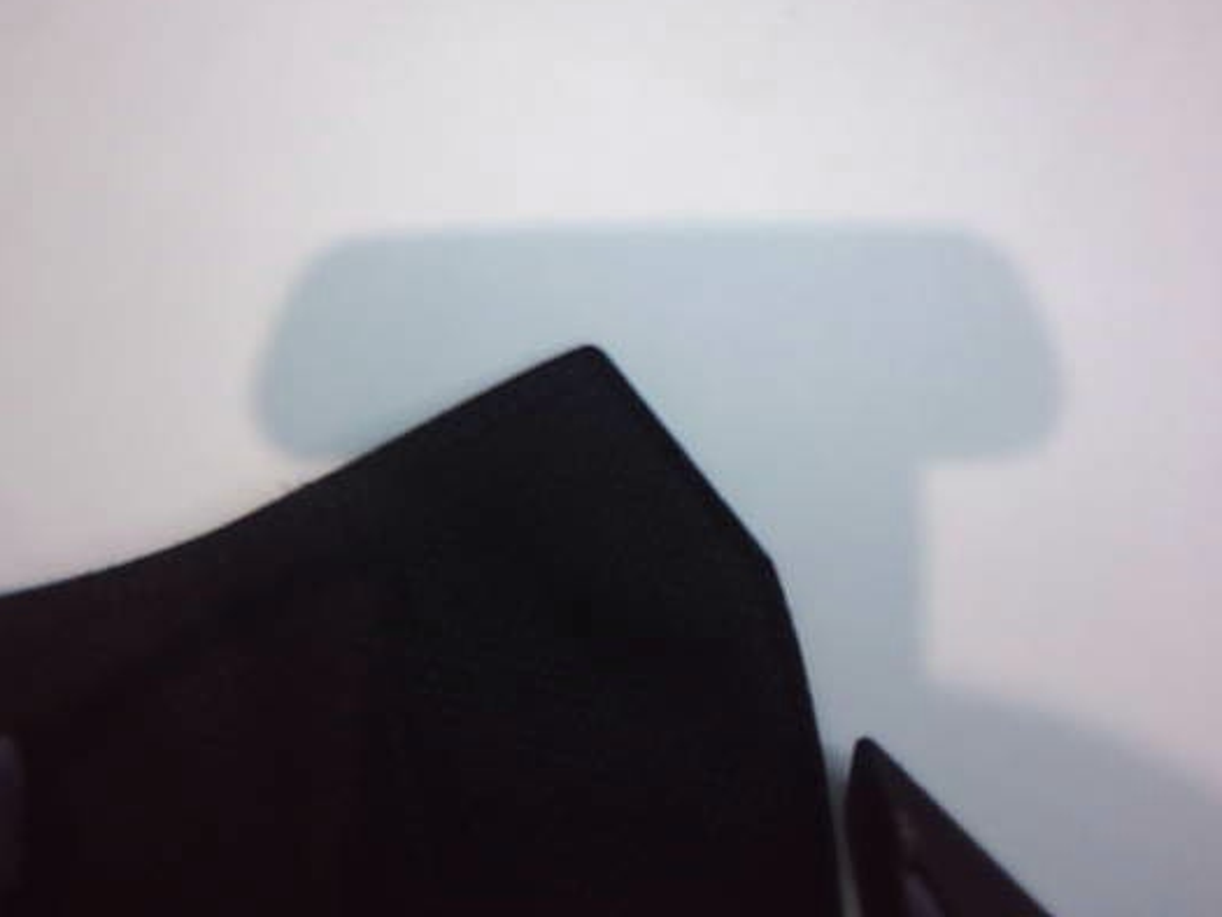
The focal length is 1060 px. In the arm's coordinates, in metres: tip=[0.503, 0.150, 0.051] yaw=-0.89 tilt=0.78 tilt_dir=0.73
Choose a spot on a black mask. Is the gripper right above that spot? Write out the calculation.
Black mask: at (354, 685)
Where the gripper would land: (436, 761)
Offset right in the picture ≈ -0.008 m
Offset up in the picture ≈ 0.006 m
Picture right, in the arm's axes = (cos(yaw), sin(yaw)) = (cos(-0.89), sin(-0.89)) = (0.629, -0.777)
Picture up, in the arm's axes = (-sin(yaw), cos(yaw)) = (0.777, 0.629)
Move = offset right × picture right + offset up × picture up = -0.008 × (0.629, -0.777) + 0.006 × (0.777, 0.629) = (0.000, 0.010) m
New position = tip + move = (0.503, 0.150) + (0.000, 0.010) = (0.503, 0.160) m
Length of the move = √(0.000² + 0.010²) = 0.010 m
Lined up (within 0.02 m)? 0.010 < 0.02, so yes
